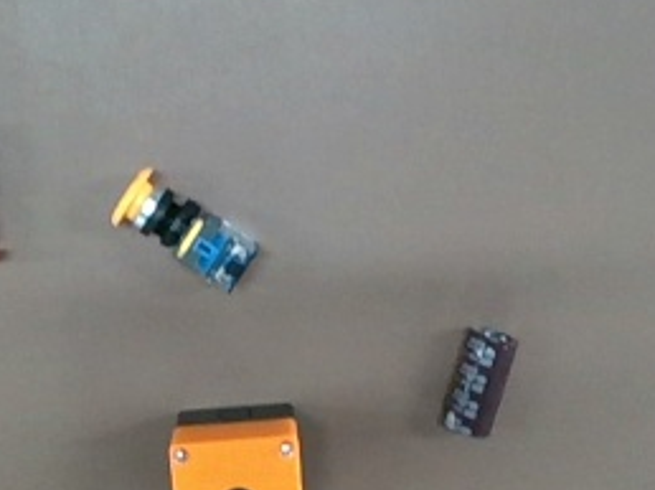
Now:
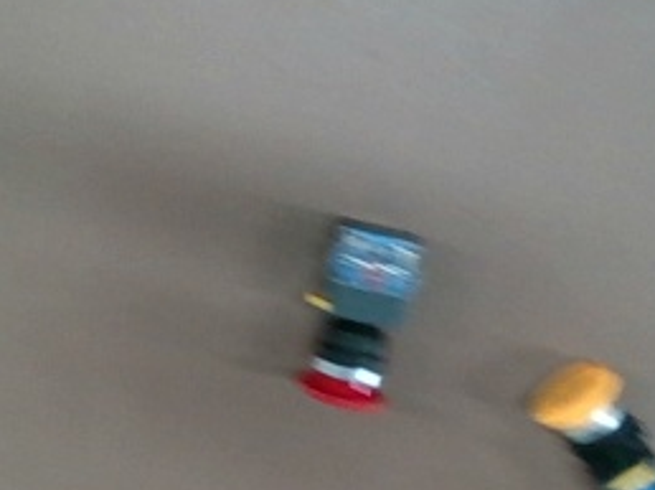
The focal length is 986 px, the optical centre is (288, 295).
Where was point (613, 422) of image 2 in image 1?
[154, 202]
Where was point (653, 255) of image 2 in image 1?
[154, 75]
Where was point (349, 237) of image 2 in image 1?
out of view
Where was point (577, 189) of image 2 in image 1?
[77, 48]
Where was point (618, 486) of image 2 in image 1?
[183, 249]
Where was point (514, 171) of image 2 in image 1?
[26, 52]
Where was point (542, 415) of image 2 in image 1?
[115, 220]
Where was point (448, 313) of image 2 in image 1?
[28, 173]
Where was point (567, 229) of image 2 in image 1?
[84, 80]
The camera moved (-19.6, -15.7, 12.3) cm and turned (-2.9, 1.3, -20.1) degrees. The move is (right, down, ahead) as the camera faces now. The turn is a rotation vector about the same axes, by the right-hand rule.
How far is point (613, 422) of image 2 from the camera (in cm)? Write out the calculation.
Match in image 1: (154, 202)
Lens distortion: small
With the camera's turn undone = (154, 202) rotated by (2.9, -1.3, 20.1) degrees = (180, 107)
Parallax in x = 180 - 613 = -433 px
Pixels from centre = 180 - 288 = -108 px
Depth = (focal length × move right - pixels from centre × move ahead) / parallax = (986 × (-19.6) - (-108) × 12.3) / (-433) = (-19325.6 - (-1328.4)) / (-433) = -17997.2 / (-433) = 41.6 cm
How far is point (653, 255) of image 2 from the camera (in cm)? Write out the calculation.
Match in image 1: (154, 75)
Lens distortion: small
With the camera's turn undone = (154, 75) rotated by (2.9, -1.3, 20.1) degrees = (224, -15)
Parallax in x = 224 - 653 = -429 px
Pixels from centre = 224 - 288 = -64 px
Depth = (focal length × move right - pixels from centre × move ahead) / parallax = (986 × (-19.6) - (-64) × 12.3) / (-429) = (-19325.6 - (-787.2)) / (-429) = -18538.4 / (-429) = 43.2 cm
